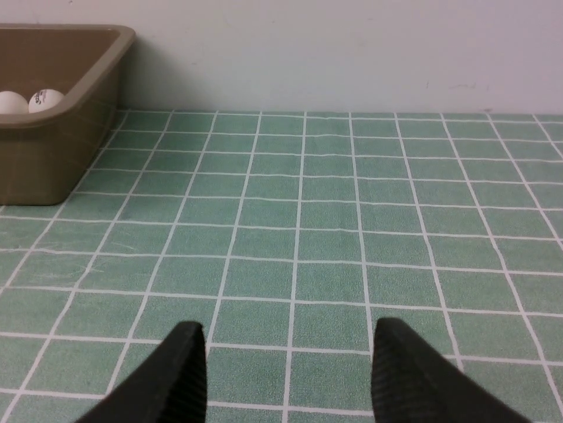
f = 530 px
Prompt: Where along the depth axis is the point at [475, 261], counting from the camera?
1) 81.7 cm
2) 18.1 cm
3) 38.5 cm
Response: 3

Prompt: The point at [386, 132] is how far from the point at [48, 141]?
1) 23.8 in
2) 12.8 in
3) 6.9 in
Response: 2

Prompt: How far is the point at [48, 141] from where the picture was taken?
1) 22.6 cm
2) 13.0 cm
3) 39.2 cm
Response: 3

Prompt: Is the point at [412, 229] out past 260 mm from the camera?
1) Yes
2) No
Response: 1

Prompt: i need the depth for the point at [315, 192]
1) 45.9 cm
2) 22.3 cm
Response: 1

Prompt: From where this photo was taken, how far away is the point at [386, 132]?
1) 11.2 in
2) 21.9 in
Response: 2

